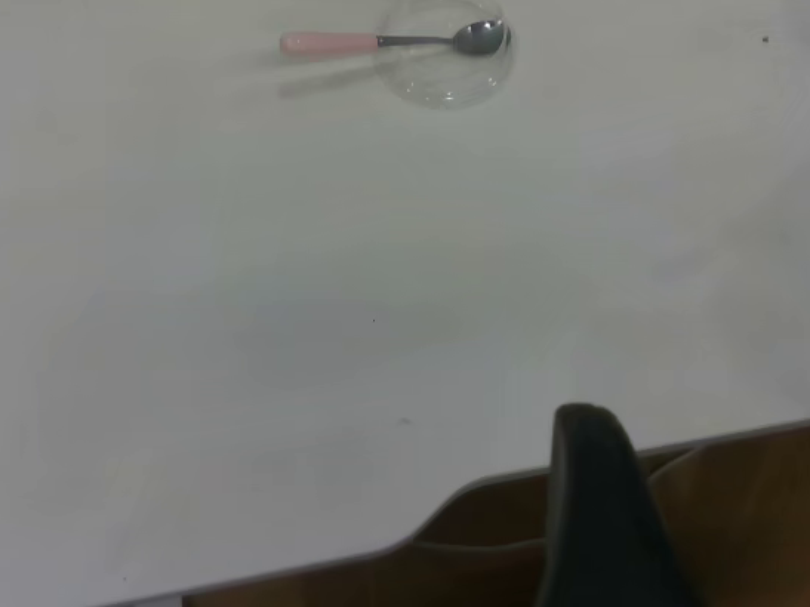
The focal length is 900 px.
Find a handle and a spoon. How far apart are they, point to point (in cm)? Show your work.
Handle: pixel (295, 43), depth ≈ 57.1 cm
Spoon: pixel (476, 40), depth ≈ 57.2 cm
Offset across the image ≈ 11.4 cm
Depth offset = 57.2 − 57.1 = 0.1 cm
Distance = √(offset across the image² + depth offset²) = √(11.4² + 0.1²) = 11.4 cm
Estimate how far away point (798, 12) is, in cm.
58.7
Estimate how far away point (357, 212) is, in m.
0.524
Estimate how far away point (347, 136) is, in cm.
54.6
